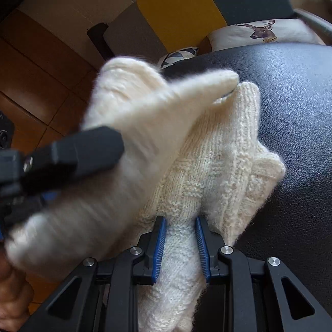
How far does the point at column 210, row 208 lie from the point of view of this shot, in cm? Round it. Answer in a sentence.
I'd estimate 10 centimeters.
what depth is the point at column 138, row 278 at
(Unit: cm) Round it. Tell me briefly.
Somewhere near 6 centimeters.
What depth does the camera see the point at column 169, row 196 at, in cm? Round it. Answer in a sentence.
The camera is 11 centimeters from the point at column 169, row 196.
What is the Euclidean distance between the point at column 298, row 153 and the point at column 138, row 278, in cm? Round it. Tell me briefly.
Approximately 17 centimeters.
